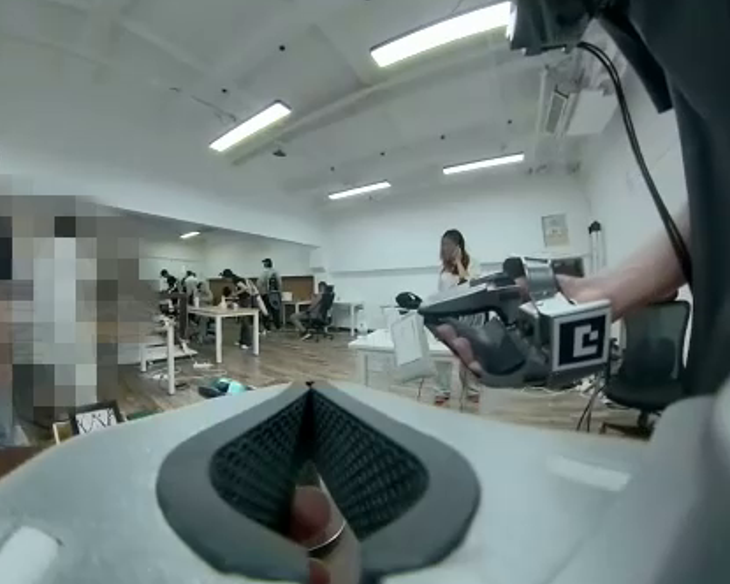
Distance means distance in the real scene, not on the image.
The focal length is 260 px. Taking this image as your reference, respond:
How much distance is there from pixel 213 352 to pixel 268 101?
4.108m

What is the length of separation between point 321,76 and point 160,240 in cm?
460.8

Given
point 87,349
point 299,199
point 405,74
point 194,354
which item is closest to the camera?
point 87,349

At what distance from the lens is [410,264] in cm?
577.7

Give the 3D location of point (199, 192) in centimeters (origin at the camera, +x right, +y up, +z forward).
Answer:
(-271.0, 162.6, 363.2)

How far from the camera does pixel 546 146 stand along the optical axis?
3.855 metres

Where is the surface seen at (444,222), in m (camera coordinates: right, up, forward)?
(1.687, 1.418, 5.465)

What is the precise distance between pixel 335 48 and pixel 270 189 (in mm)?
3363

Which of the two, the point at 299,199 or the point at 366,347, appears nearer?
the point at 366,347

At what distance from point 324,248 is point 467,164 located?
398.0 centimetres

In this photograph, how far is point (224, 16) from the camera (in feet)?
5.077

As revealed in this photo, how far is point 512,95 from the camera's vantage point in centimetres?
292.4

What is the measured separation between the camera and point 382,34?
206.9cm

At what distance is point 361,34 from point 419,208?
12.748ft

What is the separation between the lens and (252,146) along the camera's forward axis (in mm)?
3748

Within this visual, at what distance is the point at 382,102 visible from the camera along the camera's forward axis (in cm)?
284.5

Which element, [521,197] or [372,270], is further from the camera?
[372,270]

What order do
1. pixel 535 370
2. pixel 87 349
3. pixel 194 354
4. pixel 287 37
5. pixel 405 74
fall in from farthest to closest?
1. pixel 194 354
2. pixel 405 74
3. pixel 287 37
4. pixel 87 349
5. pixel 535 370

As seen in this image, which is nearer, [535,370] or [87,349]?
[535,370]

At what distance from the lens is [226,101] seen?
2.747 metres

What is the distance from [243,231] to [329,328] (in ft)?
10.482

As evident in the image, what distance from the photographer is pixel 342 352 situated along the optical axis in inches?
183.08

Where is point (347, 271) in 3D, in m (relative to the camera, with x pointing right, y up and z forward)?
(-0.418, 0.485, 6.412)
